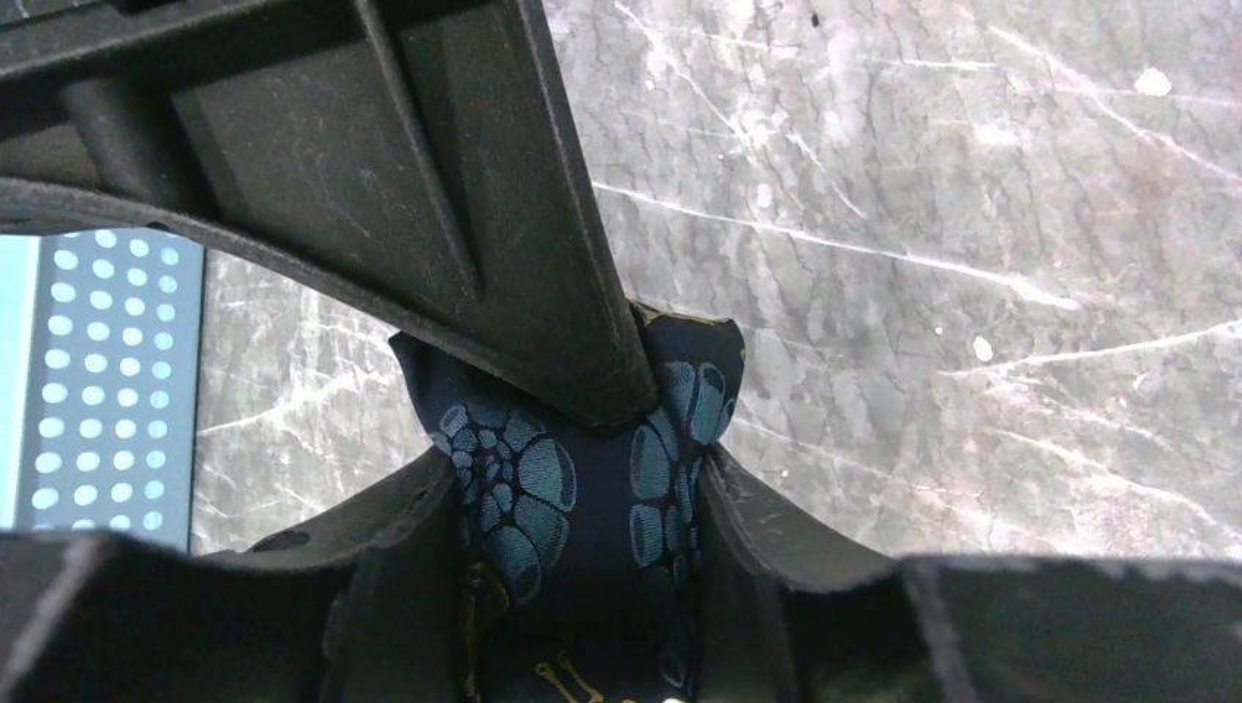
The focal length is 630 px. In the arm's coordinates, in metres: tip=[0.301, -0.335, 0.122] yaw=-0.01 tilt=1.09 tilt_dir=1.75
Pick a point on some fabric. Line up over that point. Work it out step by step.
Fabric: at (580, 523)
Where the gripper would land: (698, 444)
Gap right in the image ≈ 0.012 m (measured in the arm's xy plane; from this camera angle, the point appears left of the landing spot)
Gap up in the image ≈ -0.019 m
Image right, in the arm's axes = (cos(yaw), sin(yaw)) = (cos(-0.01), sin(-0.01)) = (1.000, -0.010)
Image up, in the arm's axes = (-sin(yaw), cos(yaw)) = (0.010, 1.000)
Move = gap right × image right + gap up × image up = 0.012 × (1.000, -0.010) + (-0.019) × (0.010, 1.000) = (0.012, -0.019) m
New position = tip + move = (0.301, -0.335) + (0.012, -0.019) = (0.313, -0.354) m
Length of the move = √(0.012² + (-0.019)²) = 0.022 m
Lined up already (within 0.02 m)? 0.022 ≥ 0.02, so no
